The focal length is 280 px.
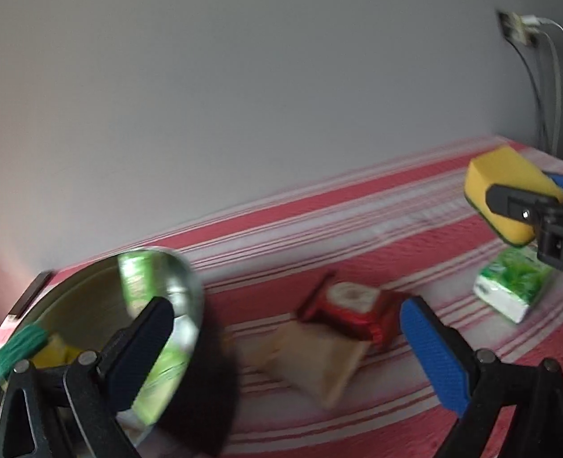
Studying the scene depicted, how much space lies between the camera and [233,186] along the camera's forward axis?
421mm

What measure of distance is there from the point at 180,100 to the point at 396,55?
13.50 inches

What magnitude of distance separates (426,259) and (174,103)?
375 millimetres

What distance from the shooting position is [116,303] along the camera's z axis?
0.768 feet

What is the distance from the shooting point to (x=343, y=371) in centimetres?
14.9

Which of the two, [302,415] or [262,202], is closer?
[302,415]

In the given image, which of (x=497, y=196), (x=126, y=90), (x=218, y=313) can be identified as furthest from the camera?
(x=126, y=90)

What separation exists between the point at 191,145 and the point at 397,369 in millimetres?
378

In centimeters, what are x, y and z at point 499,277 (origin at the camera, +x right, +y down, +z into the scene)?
(15.3, 3.6, 14.5)

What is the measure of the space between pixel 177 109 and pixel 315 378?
0.373 meters

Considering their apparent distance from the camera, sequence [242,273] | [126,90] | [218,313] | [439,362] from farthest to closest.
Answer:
[126,90]
[242,273]
[218,313]
[439,362]

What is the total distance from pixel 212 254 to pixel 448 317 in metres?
0.265

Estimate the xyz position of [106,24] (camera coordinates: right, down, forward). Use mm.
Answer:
(-266, -301, 258)

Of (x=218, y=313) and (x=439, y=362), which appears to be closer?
(x=439, y=362)

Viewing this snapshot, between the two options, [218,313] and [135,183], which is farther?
[135,183]

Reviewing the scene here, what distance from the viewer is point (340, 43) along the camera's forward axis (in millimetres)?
330

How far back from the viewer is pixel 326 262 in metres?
0.258

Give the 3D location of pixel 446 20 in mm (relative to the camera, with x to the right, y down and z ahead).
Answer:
(295, -372, 314)

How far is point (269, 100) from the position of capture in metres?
0.364

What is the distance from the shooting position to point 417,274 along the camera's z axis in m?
0.207

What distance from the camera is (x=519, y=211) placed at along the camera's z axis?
11.2 cm

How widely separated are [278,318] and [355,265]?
85 millimetres

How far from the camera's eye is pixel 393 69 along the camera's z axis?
0.357 m
